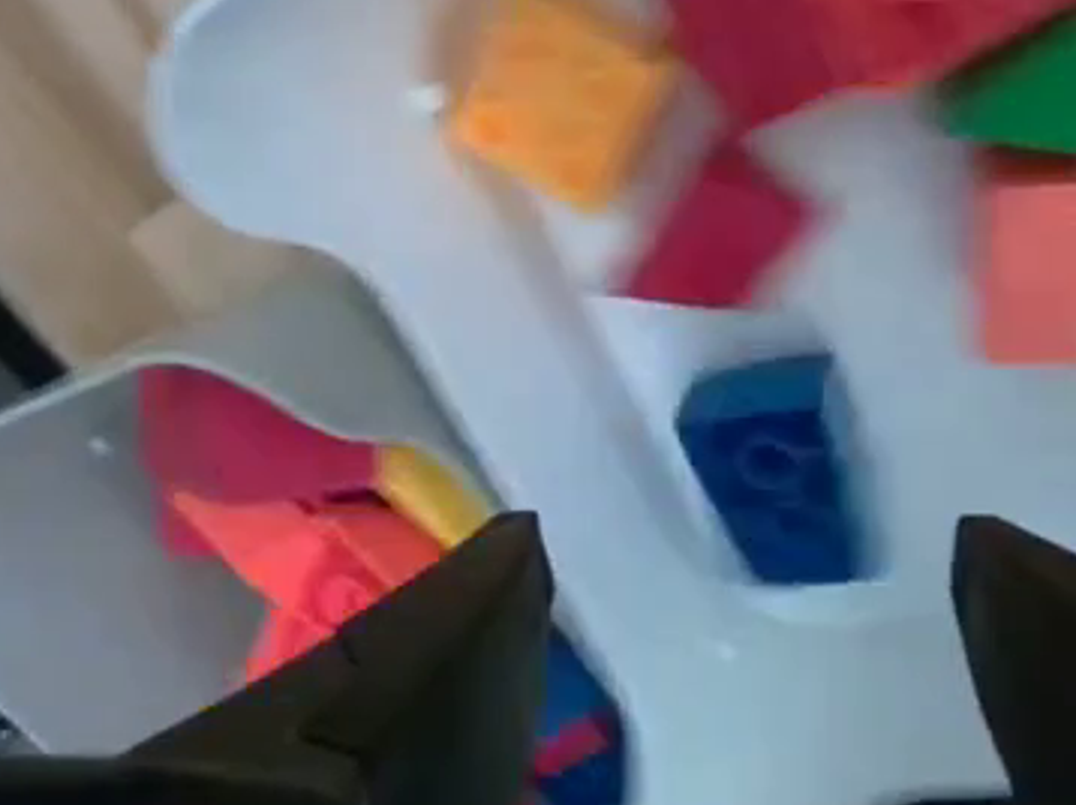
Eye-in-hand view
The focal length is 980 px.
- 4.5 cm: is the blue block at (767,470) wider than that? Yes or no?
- No
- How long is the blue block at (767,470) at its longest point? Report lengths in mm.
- 52 mm
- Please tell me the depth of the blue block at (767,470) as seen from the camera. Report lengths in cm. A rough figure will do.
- 21 cm
